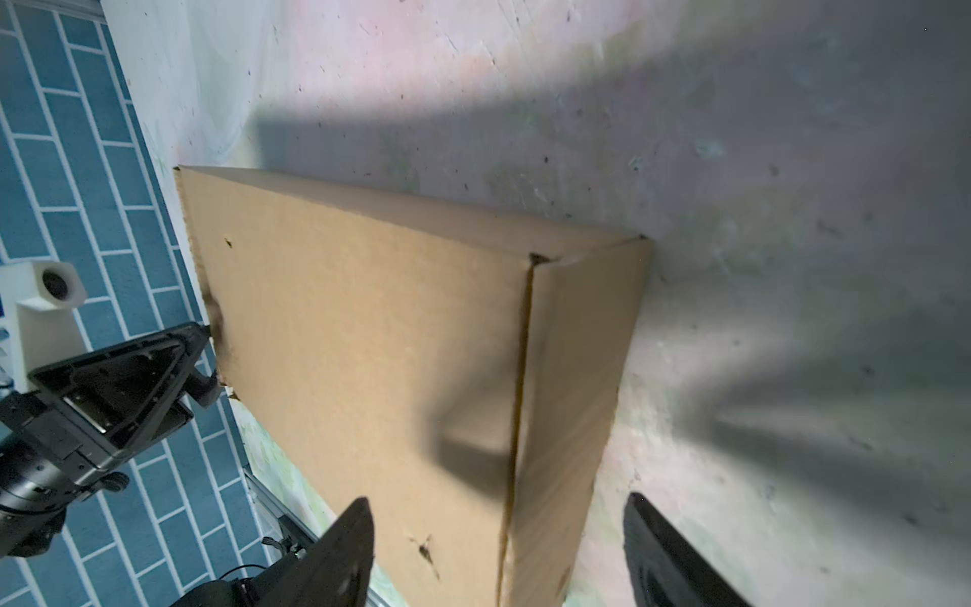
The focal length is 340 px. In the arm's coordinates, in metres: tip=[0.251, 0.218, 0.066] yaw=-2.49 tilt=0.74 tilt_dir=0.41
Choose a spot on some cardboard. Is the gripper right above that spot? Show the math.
Cardboard: pixel (423, 330)
Going straight down, the gripper lands at: (490, 513)
Offset right in the picture: about -0.020 m
Offset up in the picture: about 0.046 m
Picture right, in the arm's axes = (cos(yaw), sin(yaw)) = (cos(-2.49), sin(-2.49)) = (-0.795, -0.606)
Picture up, in the arm's axes = (-sin(yaw), cos(yaw)) = (0.606, -0.795)
Move = offset right * picture right + offset up * picture up = -0.020 * (-0.795, -0.606) + 0.046 * (0.606, -0.795) = (0.044, -0.024) m
Target = tip + move = (0.251, 0.218) + (0.044, -0.024) = (0.295, 0.194) m
Distance to move = sqrt(0.044^2 + (-0.024)^2) = 0.050 m
Lined up (within 0.02 m)? 0.050 >= 0.02, so no
